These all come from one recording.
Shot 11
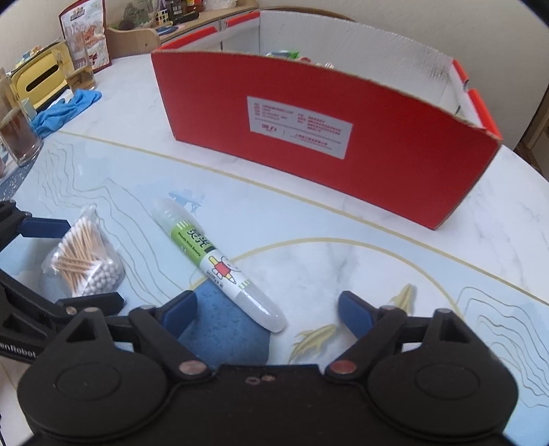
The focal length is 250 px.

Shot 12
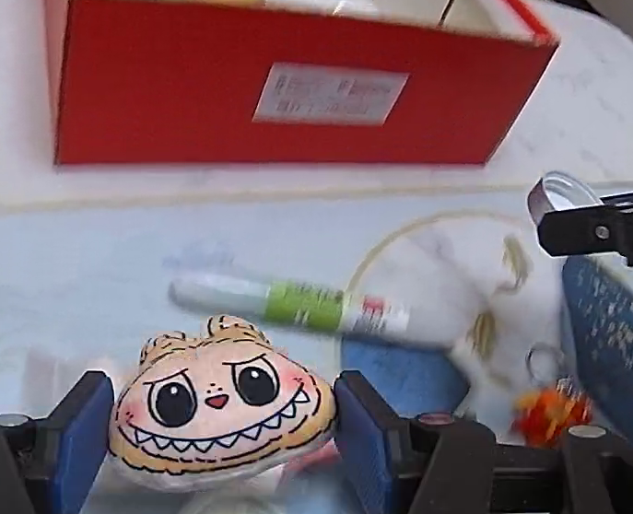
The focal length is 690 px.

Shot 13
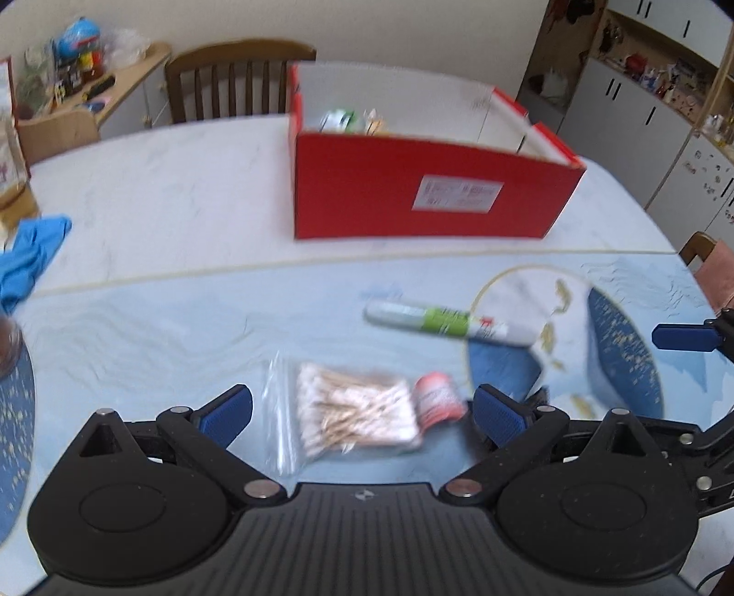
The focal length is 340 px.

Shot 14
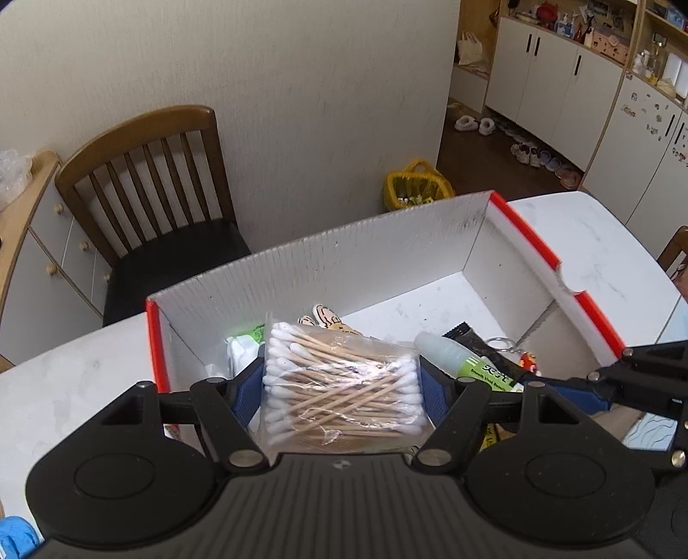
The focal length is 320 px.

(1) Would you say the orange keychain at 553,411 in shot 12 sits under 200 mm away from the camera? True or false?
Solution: false
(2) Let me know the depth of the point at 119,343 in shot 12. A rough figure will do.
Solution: about 293 mm
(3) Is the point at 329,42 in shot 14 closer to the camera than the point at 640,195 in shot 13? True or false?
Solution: true
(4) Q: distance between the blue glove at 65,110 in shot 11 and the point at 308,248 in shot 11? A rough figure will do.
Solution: about 478 mm
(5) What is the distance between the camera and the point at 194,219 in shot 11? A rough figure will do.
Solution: about 201 mm
